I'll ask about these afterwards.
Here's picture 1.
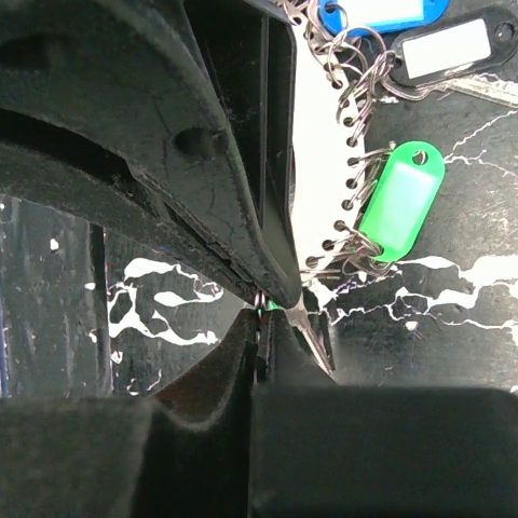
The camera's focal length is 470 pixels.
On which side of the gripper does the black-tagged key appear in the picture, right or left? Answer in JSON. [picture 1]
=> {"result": "right"}
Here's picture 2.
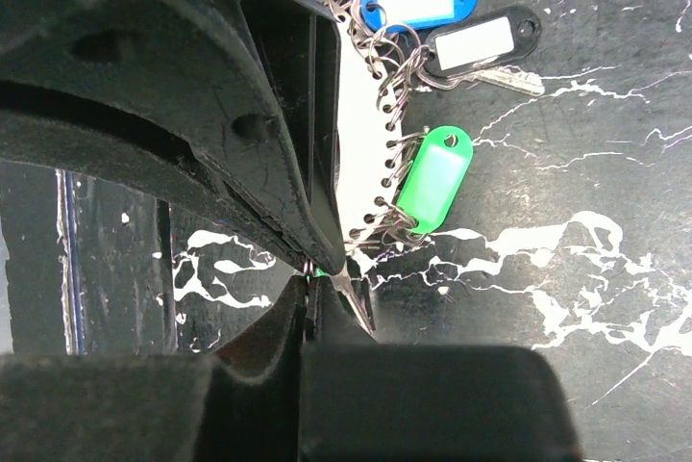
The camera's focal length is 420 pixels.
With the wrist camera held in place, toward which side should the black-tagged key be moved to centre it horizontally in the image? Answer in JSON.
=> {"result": "left"}
